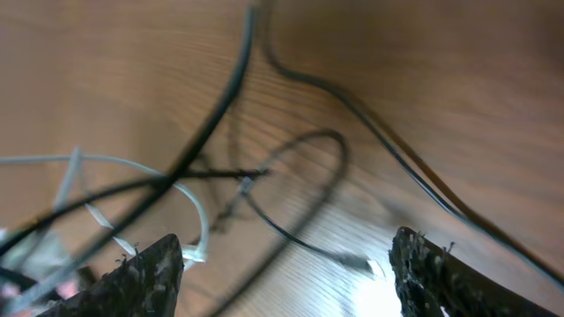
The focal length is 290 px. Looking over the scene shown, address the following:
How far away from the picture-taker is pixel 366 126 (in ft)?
0.783

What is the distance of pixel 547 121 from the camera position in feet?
0.551

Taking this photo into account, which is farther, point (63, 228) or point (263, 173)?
point (63, 228)

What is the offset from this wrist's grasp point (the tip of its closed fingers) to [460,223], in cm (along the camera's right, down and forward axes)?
(12.5, 1.1, 10.0)

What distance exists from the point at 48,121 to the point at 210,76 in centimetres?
71.8

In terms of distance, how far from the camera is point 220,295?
0.353 meters

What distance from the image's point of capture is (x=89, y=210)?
2.135ft

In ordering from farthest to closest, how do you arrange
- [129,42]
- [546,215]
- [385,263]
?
[129,42]
[385,263]
[546,215]

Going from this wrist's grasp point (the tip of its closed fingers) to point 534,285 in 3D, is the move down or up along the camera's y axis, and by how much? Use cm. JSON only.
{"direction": "down", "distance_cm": 4.2}

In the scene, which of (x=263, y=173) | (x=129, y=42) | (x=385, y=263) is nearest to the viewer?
(x=385, y=263)

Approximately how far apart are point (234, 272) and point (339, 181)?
0.177 metres

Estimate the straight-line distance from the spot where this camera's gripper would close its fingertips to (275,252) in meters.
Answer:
0.213

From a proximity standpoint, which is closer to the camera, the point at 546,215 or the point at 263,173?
the point at 546,215

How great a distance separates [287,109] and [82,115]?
63.4 cm

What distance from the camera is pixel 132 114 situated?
517 millimetres

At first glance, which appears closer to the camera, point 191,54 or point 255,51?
point 255,51

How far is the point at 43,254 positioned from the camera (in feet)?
2.980

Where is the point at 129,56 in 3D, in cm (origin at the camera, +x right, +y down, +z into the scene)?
(-27.8, -18.7, 52.9)

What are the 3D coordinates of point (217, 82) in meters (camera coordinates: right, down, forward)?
(-0.079, -0.095, 0.363)

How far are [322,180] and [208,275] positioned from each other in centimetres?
21.3

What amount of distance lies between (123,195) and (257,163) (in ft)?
1.152

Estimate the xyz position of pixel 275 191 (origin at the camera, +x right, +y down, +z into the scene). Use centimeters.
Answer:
(-0.4, 3.6, 30.0)

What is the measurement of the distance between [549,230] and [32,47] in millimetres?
1047

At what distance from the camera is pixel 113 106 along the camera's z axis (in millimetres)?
573

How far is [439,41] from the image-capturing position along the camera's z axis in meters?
0.205

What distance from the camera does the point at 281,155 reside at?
11.62 inches

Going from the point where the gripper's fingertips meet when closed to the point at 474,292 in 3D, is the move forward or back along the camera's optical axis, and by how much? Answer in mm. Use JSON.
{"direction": "back", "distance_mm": 37}
